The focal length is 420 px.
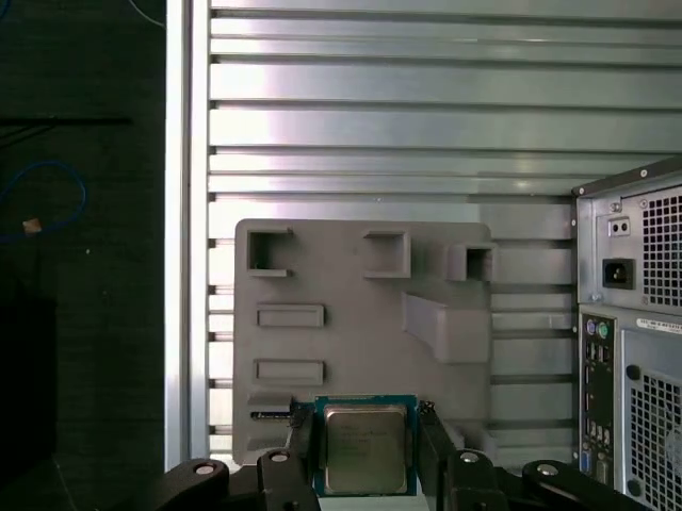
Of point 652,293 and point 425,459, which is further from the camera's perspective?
point 652,293

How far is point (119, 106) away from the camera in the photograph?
3.930 feet

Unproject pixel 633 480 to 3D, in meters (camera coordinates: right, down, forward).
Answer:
(0.210, 0.158, 0.299)

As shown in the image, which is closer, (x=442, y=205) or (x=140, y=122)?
(x=442, y=205)

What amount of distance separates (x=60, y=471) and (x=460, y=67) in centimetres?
142.3

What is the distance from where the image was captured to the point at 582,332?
1.165ft

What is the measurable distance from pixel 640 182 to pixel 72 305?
132.3 cm

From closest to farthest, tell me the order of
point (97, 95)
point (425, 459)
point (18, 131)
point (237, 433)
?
point (425, 459) → point (237, 433) → point (18, 131) → point (97, 95)

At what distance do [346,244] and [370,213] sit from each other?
35 millimetres

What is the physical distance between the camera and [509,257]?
37.0cm

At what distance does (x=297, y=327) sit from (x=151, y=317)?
3.208 feet

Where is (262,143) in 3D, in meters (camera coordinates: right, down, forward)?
(-0.068, -0.101, 0.362)

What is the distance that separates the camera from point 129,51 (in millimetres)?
1201

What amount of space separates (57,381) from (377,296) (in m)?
1.20

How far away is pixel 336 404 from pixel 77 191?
4.282 feet

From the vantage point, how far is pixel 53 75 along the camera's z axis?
1.19m

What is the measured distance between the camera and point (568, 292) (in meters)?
0.37

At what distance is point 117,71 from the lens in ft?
3.94

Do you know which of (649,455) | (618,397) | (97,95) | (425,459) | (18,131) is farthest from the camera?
(97,95)

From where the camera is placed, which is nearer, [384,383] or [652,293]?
[652,293]

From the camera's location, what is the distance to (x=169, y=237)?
1.173 ft

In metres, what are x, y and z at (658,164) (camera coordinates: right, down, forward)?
(0.207, -0.063, 0.272)

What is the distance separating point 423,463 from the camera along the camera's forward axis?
0.436 ft
